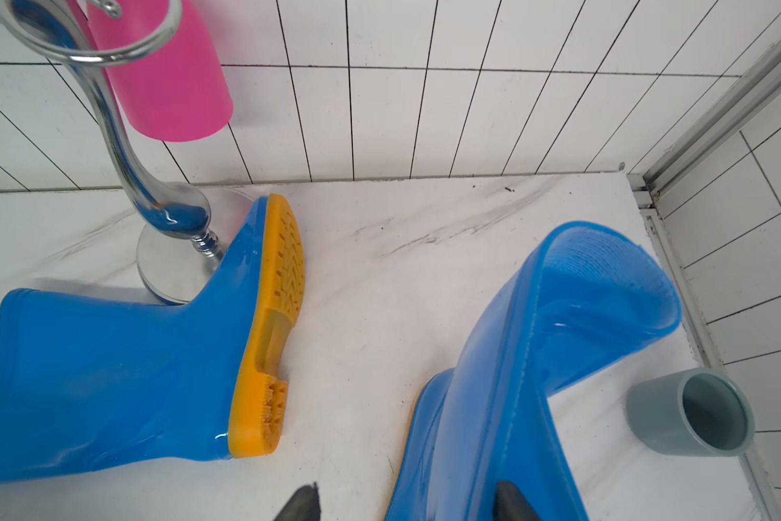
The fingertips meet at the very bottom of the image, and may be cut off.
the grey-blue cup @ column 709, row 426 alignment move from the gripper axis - right: 31.1cm; down: 17.7cm
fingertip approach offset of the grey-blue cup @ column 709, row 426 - 20.9cm
